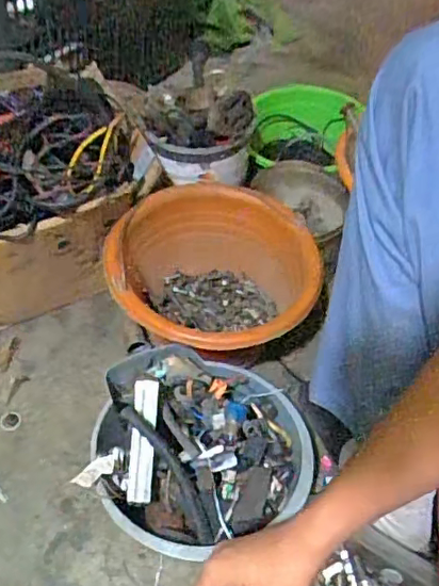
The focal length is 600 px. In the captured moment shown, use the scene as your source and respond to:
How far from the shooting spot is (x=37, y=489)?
2.268 feet

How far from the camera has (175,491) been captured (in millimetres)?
593

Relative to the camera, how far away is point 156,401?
60.3 cm

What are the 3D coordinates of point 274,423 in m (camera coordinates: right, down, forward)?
(0.063, 0.154, 0.670)

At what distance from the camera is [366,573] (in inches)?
24.46

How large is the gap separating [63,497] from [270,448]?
26.2 centimetres

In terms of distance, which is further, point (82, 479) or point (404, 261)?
point (82, 479)

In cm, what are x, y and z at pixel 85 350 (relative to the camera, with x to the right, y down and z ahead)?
(-18.5, 8.5, 81.7)

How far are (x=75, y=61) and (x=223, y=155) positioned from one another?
0.958 ft

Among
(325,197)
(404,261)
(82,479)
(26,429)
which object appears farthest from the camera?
(325,197)

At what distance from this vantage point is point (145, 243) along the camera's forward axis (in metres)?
0.81

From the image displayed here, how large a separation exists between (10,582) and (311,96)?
924 mm

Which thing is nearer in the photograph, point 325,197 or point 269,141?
point 325,197

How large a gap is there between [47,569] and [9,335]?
1.098 feet

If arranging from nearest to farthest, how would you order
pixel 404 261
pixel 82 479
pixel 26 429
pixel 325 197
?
pixel 404 261, pixel 82 479, pixel 26 429, pixel 325 197

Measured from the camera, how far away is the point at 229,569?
0.45 m

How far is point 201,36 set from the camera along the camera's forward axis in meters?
1.39

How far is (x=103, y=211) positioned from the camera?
73.9 centimetres

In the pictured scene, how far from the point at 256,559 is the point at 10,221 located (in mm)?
456

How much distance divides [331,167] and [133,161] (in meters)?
0.31

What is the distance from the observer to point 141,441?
0.58 m

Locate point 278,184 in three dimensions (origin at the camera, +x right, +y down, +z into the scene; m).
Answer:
(0.084, -0.145, 0.906)
